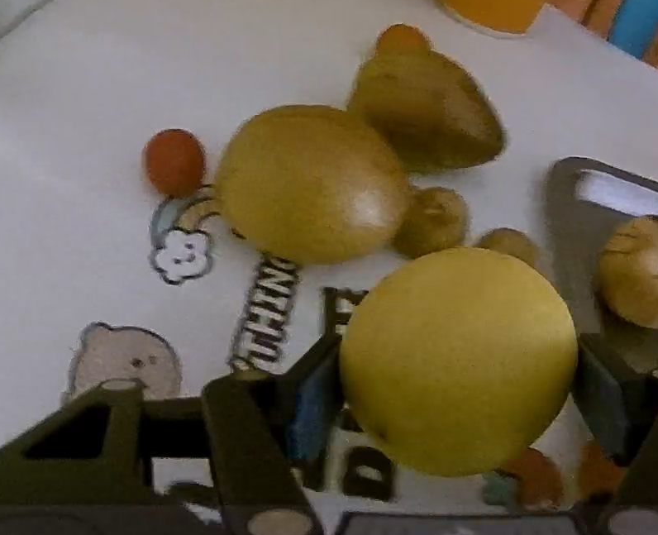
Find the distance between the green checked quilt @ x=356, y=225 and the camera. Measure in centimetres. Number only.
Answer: green checked quilt not visible
How far into the scene is the large yellow round fruit @ x=460, y=362, counting from the camera? Measure in centimetres. Number only.
Answer: 11.9
